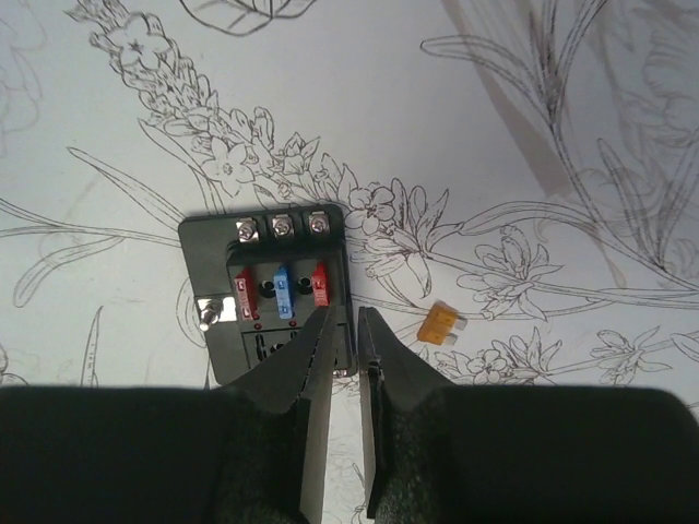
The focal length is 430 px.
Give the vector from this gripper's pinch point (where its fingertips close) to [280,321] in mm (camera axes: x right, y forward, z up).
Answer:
(-25, 32, -6)

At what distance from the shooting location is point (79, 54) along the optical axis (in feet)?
0.52

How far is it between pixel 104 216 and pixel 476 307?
0.17 meters

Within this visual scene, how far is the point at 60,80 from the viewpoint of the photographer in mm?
163

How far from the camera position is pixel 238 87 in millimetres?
165

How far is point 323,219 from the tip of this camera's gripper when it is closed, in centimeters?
4.7

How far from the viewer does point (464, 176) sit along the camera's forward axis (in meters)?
0.18

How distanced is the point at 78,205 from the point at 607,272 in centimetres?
23.6

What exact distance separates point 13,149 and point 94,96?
42 millimetres

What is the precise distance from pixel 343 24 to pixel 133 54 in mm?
80

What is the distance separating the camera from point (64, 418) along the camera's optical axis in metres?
0.03

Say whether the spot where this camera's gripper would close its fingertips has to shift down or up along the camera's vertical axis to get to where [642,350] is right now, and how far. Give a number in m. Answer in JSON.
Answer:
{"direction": "down", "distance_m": 0.025}

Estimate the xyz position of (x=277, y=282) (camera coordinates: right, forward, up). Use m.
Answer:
(-0.030, 0.170, -0.007)

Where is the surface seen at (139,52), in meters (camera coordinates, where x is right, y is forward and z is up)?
(-0.080, 0.160, 0.080)

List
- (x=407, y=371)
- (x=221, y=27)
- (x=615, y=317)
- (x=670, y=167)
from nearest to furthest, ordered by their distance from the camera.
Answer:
(x=407, y=371), (x=221, y=27), (x=670, y=167), (x=615, y=317)

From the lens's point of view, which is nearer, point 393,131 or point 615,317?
point 393,131

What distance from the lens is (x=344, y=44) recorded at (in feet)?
0.52

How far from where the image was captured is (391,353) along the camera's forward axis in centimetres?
9.9

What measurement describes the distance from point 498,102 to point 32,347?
241 millimetres

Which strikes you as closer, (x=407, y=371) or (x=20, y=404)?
(x=20, y=404)

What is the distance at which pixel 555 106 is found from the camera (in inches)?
6.63

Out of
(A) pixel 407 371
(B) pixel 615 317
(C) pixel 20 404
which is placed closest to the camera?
(C) pixel 20 404

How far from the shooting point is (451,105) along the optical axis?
0.551 feet

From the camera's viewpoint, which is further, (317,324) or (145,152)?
(145,152)

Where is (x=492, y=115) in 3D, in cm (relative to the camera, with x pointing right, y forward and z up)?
(5.5, 16.9, 5.9)

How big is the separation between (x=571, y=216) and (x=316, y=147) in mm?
114

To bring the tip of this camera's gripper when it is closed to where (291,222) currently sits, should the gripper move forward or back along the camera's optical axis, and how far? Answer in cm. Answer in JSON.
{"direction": "forward", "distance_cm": 2.8}
